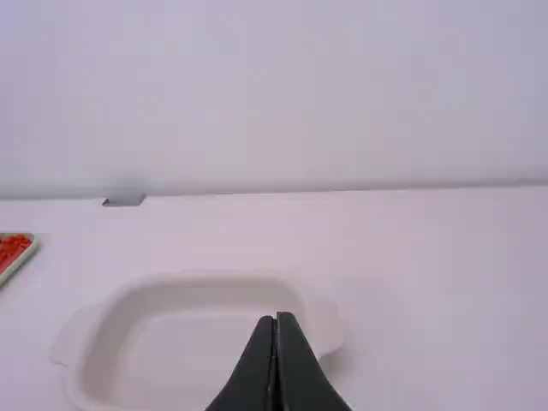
Check the distance from my fingertips to the white two-handled dish located at [160, 347].
1: 26.1 cm
2: 15.9 cm
1
